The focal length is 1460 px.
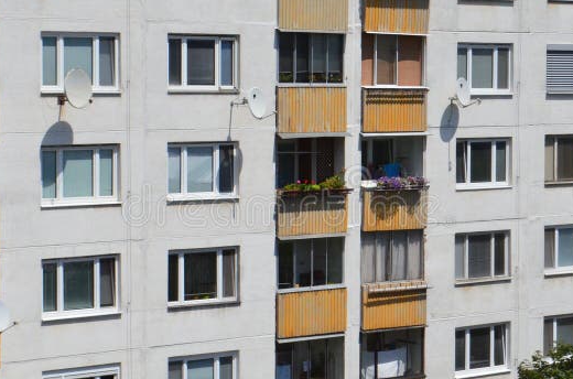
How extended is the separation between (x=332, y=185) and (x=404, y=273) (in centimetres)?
403

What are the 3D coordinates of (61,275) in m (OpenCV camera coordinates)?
(-5.69, 2.18, 36.88)

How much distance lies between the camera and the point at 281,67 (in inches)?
1589

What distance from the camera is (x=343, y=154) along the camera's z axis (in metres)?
41.3

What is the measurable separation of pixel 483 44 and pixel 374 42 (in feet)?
12.7

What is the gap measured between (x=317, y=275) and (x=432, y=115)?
594 centimetres

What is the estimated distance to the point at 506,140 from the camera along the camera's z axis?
44558mm

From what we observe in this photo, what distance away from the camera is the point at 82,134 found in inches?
1449

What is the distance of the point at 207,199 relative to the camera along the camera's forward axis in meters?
38.8

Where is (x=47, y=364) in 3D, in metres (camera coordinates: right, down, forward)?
(-5.99, 4.38, 36.65)

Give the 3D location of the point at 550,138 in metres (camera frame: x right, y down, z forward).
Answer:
(8.22, -1.60, 45.49)

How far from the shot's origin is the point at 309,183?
41.1 meters

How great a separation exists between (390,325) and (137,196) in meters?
8.98

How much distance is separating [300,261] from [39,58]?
971 cm

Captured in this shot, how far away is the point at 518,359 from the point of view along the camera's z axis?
44.9 meters

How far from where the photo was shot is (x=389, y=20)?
136 ft

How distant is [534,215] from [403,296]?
5.66 metres

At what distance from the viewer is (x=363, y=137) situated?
137 feet
